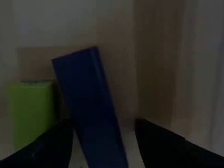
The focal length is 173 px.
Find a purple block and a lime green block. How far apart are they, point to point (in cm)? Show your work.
Purple block: pixel (88, 108), depth ≈ 9.8 cm
Lime green block: pixel (29, 114), depth ≈ 9.5 cm
Difference across the image ≈ 3.3 cm
Depth difference = 9.8 - 9.5 = 0.3 cm
Distance = sqrt(difference across the image^2 + depth difference^2) = sqrt(3.3^2 + 0.3^2) = 3.3 cm
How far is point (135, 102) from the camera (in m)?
0.106
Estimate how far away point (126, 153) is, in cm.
11.7
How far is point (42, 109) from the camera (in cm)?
9.4
